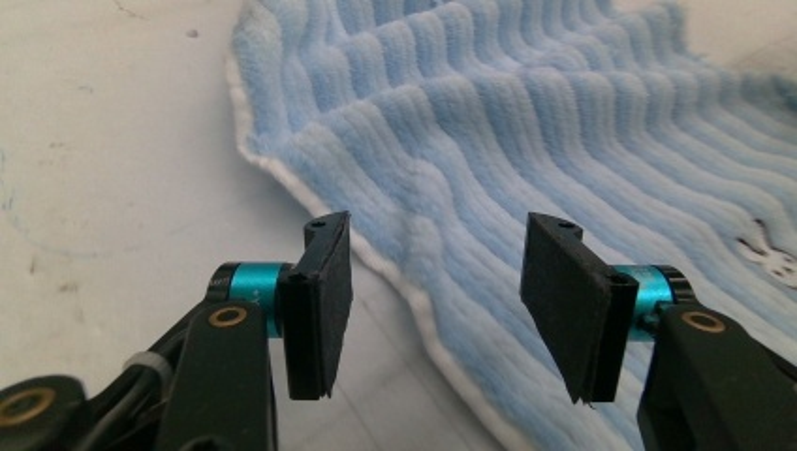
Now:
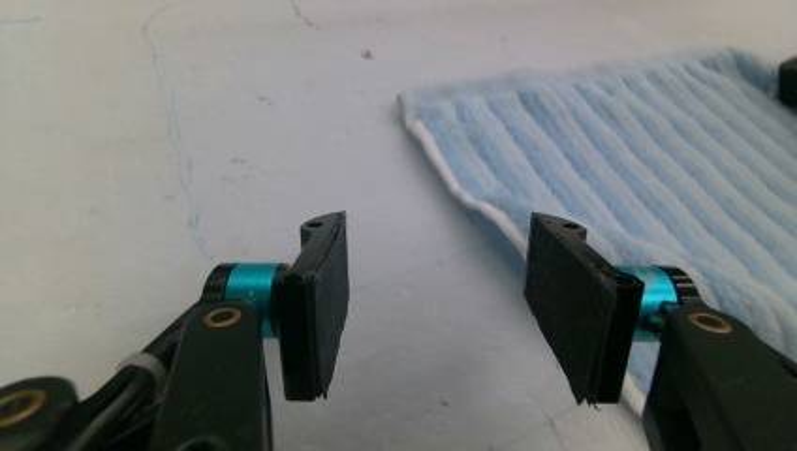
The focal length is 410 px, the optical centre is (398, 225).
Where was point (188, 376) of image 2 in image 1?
on the gripper
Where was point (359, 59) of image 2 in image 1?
[186, 38]
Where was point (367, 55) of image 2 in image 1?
[193, 34]
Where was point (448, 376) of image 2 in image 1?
hidden
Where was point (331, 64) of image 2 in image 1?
[156, 47]
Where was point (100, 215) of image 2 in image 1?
out of view
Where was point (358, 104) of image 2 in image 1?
[183, 77]
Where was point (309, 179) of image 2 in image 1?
[131, 149]
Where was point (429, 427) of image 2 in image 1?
hidden
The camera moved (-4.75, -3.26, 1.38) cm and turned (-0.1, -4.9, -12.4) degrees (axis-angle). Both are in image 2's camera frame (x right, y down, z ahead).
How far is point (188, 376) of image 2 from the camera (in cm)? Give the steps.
Match in image 1: it moves with the camera, so can't triangulate
Depth by eye: about 5.4 cm
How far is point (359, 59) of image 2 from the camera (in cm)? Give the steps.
Match in image 1: (186, 38)
Lens distortion: small
With the camera's turn undone = (186, 38) rotated by (0.1, 4.9, 12.4) degrees = (271, 8)
Disparity in x = 271 - 359 = -88 px
Pixels from centre = 271 - 398 = -127 px
Depth = (focal length * move right - pixels from centre * move ahead) / disparity = (410 * (-4.75) - (-127) * 1.38) / (-88) = (-1947.5 - (-175.26)) / (-88) = -1772.24 / (-88) = 20.1 cm
